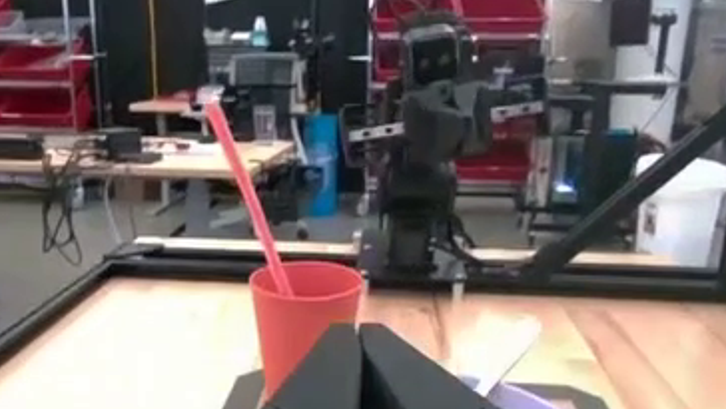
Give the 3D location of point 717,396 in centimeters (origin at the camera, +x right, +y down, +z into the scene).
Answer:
(28.7, 15.7, 54.3)

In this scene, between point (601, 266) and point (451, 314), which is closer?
point (451, 314)

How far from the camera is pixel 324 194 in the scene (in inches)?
156.73

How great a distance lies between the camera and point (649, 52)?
4203 millimetres

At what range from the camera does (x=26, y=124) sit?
15.357 ft

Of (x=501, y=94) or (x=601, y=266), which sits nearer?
(x=501, y=94)

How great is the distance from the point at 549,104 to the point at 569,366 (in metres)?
0.23

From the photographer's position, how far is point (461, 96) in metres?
0.56

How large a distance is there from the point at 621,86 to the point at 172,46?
311.0cm

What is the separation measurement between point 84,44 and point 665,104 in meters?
4.00

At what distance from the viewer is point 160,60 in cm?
486.1

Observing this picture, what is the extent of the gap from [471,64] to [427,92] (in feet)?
0.25

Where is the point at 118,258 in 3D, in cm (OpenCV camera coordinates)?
(-31.0, 6.8, 79.0)

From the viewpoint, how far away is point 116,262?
2.555 ft

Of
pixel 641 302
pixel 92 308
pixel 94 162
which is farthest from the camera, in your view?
pixel 94 162

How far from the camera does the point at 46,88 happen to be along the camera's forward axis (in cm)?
464.5

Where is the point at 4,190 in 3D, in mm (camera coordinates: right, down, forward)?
(-2700, -110, 4638)

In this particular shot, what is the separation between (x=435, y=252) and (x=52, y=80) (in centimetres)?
457.7

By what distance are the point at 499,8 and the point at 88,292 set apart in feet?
13.49

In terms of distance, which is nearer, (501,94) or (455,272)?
(501,94)

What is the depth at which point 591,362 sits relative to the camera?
1.952ft

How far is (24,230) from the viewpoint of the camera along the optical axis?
395.7 centimetres

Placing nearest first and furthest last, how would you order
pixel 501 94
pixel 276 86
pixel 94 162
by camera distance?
pixel 501 94
pixel 94 162
pixel 276 86
